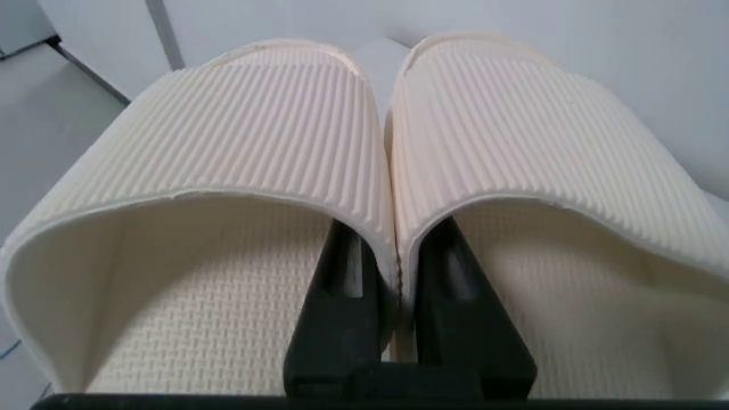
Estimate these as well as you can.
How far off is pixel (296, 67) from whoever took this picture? The camera is 17.5 cm from pixel (296, 67).
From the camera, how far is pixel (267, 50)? That's 19.3 cm.
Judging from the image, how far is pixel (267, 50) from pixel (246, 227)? Around 9.2 cm, point to point.
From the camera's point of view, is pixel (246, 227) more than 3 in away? yes
